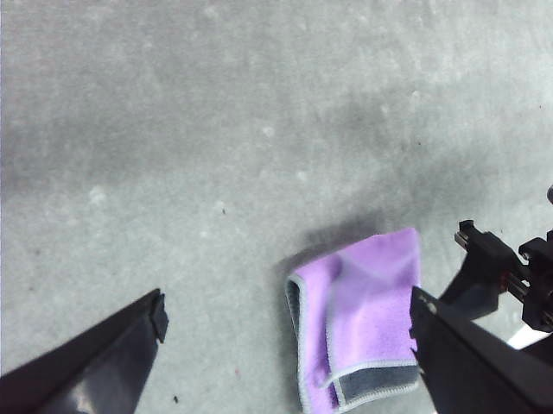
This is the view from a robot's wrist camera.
<question>closer to camera: the table at (216, 129) or the point at (420, 97)?</question>
<answer>The table at (216, 129)</answer>
<question>Find the distance between the point at (97, 360) and the camera.</question>
<answer>85 millimetres</answer>
<question>What's the depth to the point at (363, 179)?</question>
<answer>349 millimetres</answer>
<question>Distance between the point at (471, 297) and the table at (216, 129) please</question>
<answer>214 millimetres</answer>
